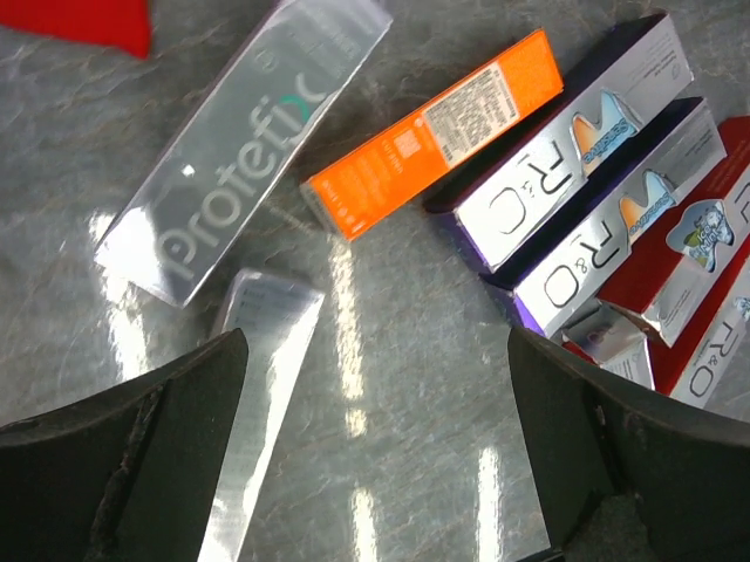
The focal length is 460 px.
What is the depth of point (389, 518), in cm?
32.4
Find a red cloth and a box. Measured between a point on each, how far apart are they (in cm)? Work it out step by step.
Red cloth: pixel (102, 22), depth ≈ 19.8 cm
Box: pixel (404, 158), depth ≈ 23.9 cm
Offset in the image plane ≈ 14.2 cm
Depth offset = 23.9 - 19.8 = 4.1 cm
Total distance = √(offset in the image plane² + depth offset²) = √(14.2² + 4.1²) = 14.8 cm
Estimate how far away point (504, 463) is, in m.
0.35
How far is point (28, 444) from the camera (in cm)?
6.2
